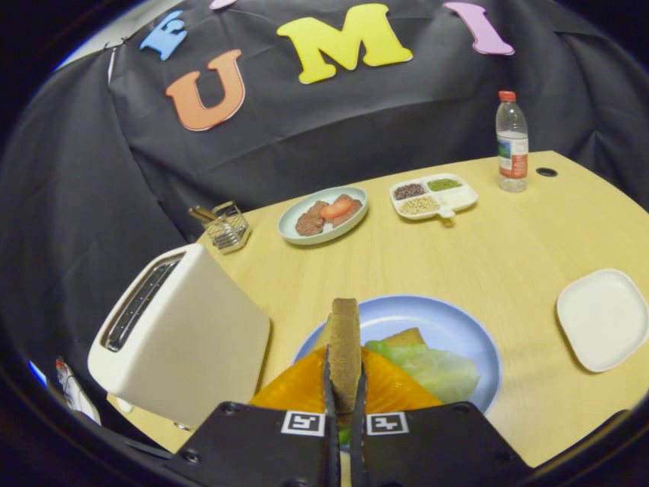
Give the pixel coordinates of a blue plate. [426, 320]
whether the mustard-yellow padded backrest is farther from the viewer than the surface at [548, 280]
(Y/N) Not found.
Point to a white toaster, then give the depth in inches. [180, 335], 6.5 in
